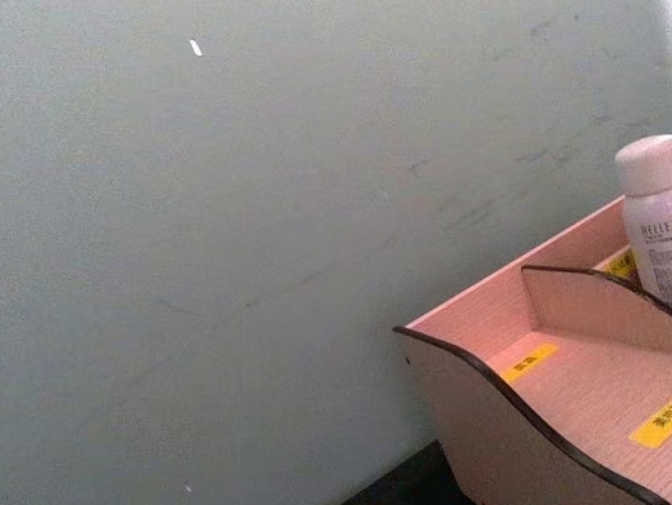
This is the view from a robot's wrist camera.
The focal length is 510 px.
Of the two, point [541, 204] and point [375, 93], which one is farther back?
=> point [541, 204]
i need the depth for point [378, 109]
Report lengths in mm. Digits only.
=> 384
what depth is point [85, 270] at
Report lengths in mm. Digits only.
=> 355
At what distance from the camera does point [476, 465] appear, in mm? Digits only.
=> 321
